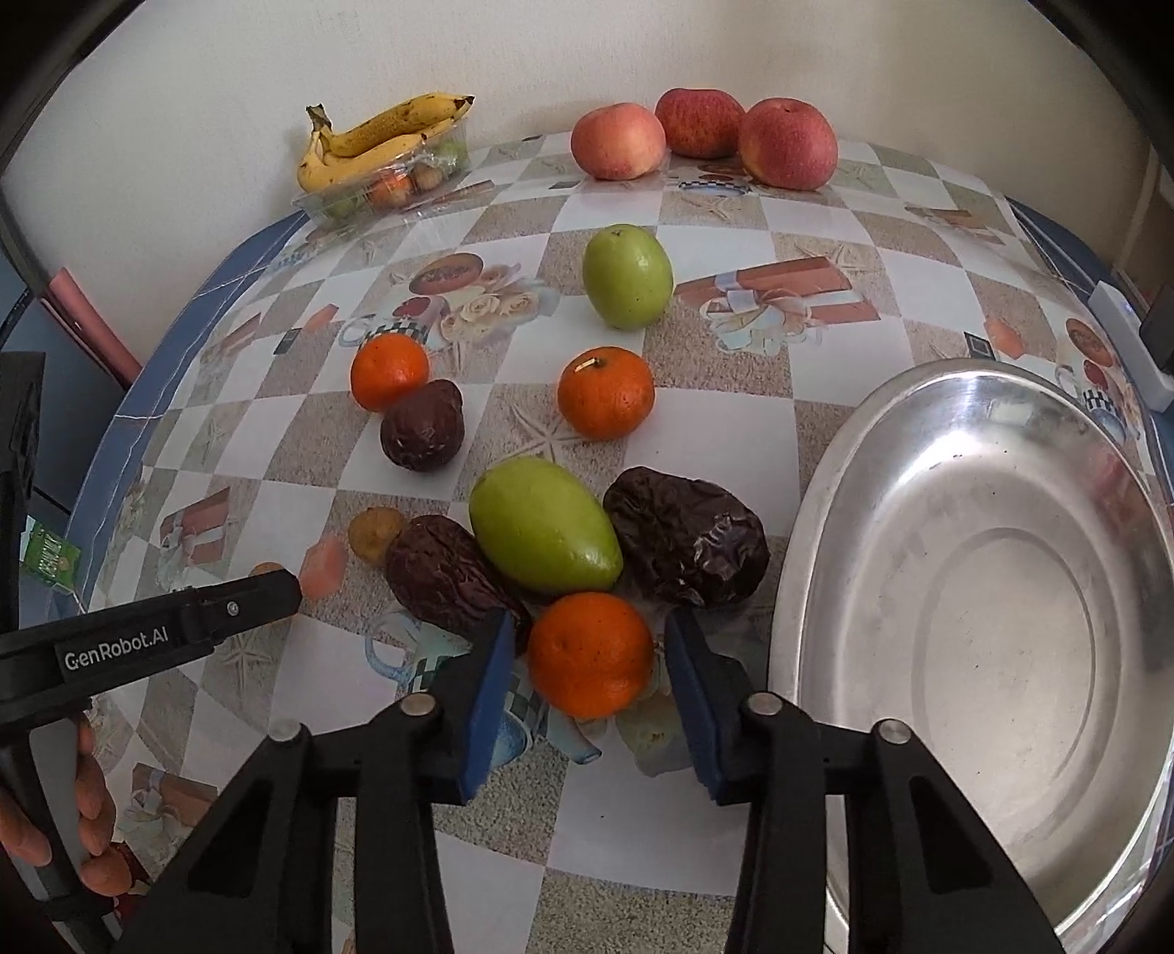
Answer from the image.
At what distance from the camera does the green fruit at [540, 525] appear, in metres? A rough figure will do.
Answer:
0.13
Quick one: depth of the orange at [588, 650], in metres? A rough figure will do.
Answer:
0.11
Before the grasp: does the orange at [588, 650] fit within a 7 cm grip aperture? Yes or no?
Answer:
Yes.
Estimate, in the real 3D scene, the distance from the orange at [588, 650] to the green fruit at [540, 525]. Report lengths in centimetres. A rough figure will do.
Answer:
4
